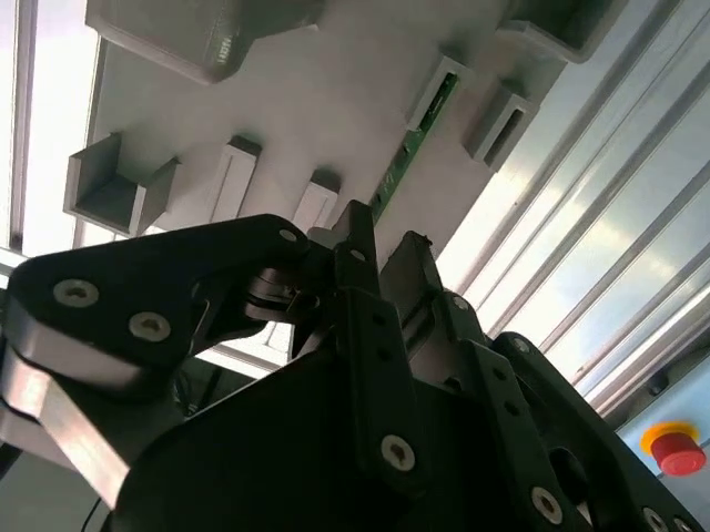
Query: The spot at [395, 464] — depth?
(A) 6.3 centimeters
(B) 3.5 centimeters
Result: A
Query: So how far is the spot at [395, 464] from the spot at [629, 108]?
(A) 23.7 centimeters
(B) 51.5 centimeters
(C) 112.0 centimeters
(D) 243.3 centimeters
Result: A
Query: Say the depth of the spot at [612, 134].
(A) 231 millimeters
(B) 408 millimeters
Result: A
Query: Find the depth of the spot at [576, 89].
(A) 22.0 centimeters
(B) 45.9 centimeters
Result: A
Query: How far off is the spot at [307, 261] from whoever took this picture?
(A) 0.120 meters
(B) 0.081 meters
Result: A
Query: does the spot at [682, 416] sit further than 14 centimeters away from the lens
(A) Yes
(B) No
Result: A
